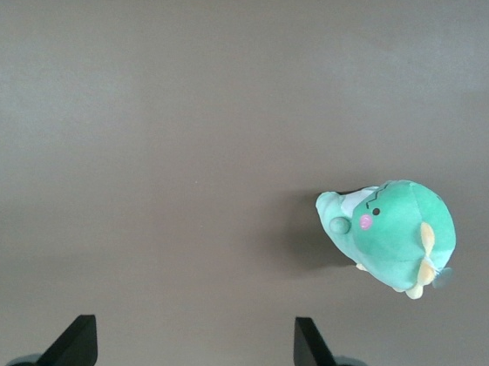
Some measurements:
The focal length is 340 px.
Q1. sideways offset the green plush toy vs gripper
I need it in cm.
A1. right 19.6 cm

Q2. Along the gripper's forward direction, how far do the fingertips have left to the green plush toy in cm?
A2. ~19.1 cm

